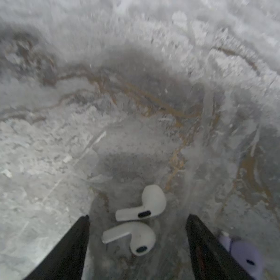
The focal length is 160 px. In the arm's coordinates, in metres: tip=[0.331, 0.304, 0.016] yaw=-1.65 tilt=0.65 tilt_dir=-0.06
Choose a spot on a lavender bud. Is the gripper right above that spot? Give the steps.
Lavender bud: pixel (245, 256)
Spot straight below the gripper: (136, 223)
Offset right in the image ~ 0.064 m
Offset up in the image ~ -0.016 m
Image right, in the arm's axes = (cos(yaw), sin(yaw)) = (cos(-1.65), sin(-1.65)) = (-0.079, -0.997)
Image up, in the arm's axes = (-sin(yaw), cos(yaw)) = (0.997, -0.079)
Move = offset right * image right + offset up * image up = 0.064 * (-0.079, -0.997) + (-0.016) * (0.997, -0.079) = (-0.021, -0.063) m
Target = tip + move = (0.331, 0.304) + (-0.021, -0.063) = (0.310, 0.241) m
Distance to move = sqrt((-0.021)**2 + (-0.063)**2) = 0.066 m
Lined up (within 0.02 m)? 0.066 >= 0.02, so no
